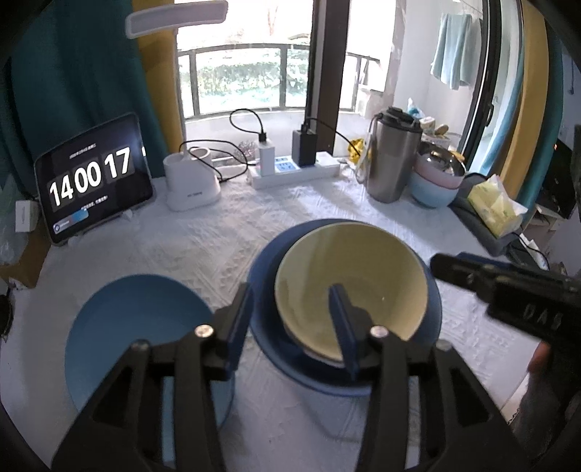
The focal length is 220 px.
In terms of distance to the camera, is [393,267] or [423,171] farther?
[423,171]

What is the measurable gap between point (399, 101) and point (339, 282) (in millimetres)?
2426

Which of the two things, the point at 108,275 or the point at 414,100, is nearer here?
the point at 108,275

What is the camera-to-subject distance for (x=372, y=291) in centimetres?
19.3

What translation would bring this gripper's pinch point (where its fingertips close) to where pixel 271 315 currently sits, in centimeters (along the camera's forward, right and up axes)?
(2.6, -1.2, -2.5)

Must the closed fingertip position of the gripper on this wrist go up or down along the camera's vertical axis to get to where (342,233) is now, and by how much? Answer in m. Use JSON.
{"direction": "up", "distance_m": 0.035}

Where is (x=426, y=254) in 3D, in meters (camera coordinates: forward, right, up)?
(0.298, 0.213, -0.031)

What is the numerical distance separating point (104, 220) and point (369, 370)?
43.6 cm

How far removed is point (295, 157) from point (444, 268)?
360 millimetres

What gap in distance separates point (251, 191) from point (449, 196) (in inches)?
14.64

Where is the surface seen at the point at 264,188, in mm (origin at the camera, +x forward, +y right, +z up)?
(404, -45, 85)

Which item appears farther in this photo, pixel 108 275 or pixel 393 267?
pixel 108 275

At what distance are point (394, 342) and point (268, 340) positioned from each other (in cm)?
9.3

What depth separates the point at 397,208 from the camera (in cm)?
37.9

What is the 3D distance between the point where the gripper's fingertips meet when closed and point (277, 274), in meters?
0.036

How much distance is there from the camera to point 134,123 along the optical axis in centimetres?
29.6

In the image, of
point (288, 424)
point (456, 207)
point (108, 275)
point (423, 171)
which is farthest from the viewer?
point (456, 207)

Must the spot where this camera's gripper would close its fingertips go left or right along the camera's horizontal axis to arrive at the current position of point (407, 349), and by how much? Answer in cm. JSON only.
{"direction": "right", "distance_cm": 4.7}

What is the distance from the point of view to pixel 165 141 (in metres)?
0.360

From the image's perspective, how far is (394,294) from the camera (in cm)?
17.4

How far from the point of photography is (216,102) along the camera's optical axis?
1.576 m

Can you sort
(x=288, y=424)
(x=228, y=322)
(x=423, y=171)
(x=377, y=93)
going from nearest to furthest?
(x=228, y=322) → (x=288, y=424) → (x=423, y=171) → (x=377, y=93)

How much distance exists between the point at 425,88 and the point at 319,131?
2266mm

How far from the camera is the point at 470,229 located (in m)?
0.336

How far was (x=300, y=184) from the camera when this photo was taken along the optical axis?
0.419 metres

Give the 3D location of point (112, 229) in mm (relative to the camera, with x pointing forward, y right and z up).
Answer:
(301, -309, 8)

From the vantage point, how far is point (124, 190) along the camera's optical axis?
31.3 centimetres
